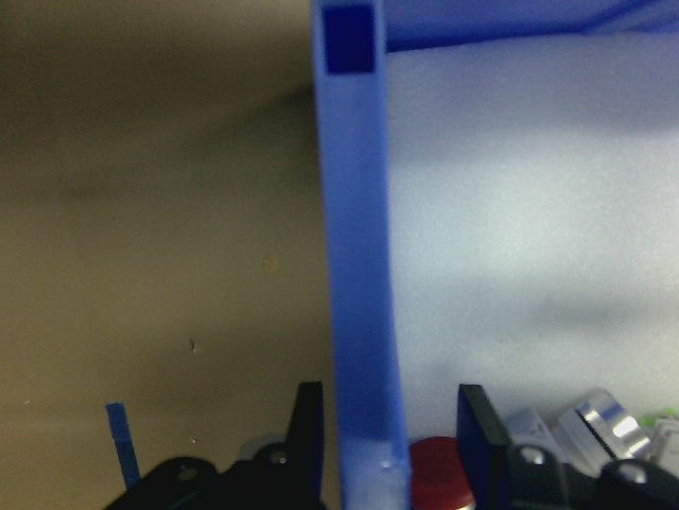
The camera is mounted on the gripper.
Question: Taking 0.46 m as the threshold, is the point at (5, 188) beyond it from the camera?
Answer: No.

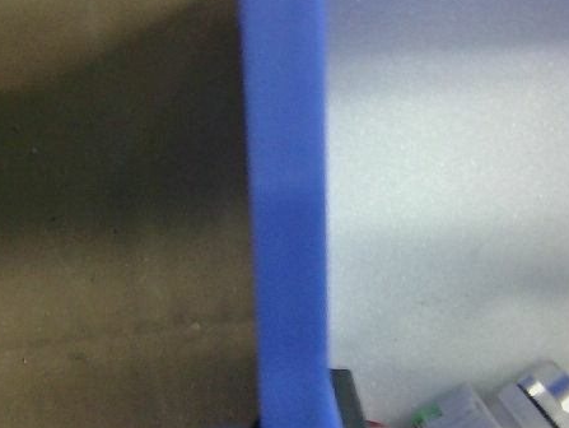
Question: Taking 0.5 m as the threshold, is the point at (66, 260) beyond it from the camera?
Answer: No.

